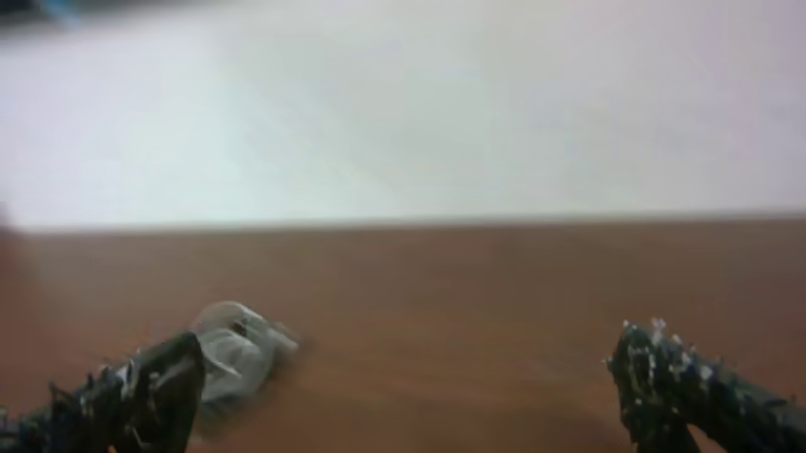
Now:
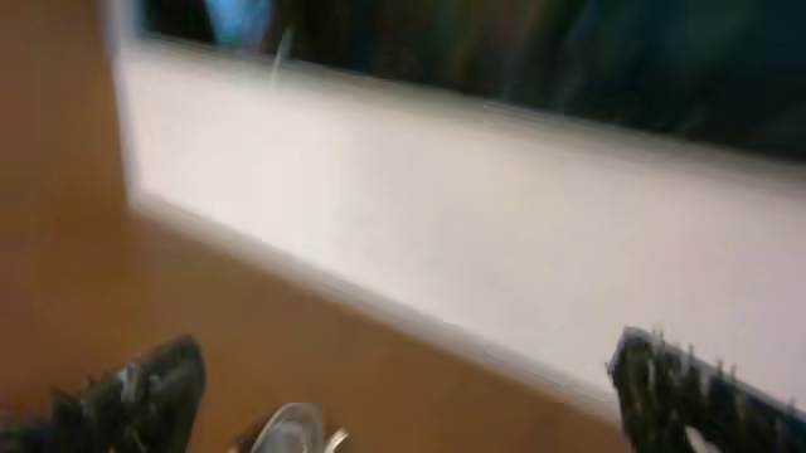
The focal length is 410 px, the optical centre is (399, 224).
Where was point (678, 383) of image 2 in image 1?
on the gripper
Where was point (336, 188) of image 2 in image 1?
[219, 145]
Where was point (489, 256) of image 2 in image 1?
[395, 150]
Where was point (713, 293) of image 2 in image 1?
[607, 91]
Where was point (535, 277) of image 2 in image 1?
[447, 153]
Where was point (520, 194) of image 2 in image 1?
[401, 68]
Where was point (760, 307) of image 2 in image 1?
[649, 86]
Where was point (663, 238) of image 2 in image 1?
[544, 54]
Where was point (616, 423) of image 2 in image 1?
[571, 252]
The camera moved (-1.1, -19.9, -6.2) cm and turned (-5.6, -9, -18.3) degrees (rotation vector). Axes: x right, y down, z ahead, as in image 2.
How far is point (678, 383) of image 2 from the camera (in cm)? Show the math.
Same point in image 1: it moves with the camera, so can't triangulate
Depth by eye ≈ 7.4 cm
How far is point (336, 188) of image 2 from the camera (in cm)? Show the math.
Same point in image 1: (219, 145)
Lens distortion: small
Corrected for the turn = (219, 145) rotated by (5.6, 9, 18.3) degrees = (325, 66)
Parallax in y = 66 - 188 = -122 px
Pixels from centre = 66 - 224 = -158 px
Depth = (focal length × move down - pixels from centre × move ahead) / parallax = (410 × (-19.9) - (-158) × (-6.2)) / (-122) = (-8159 - 979.6) / (-122) = -9138.6 / (-122) = 74.9 cm
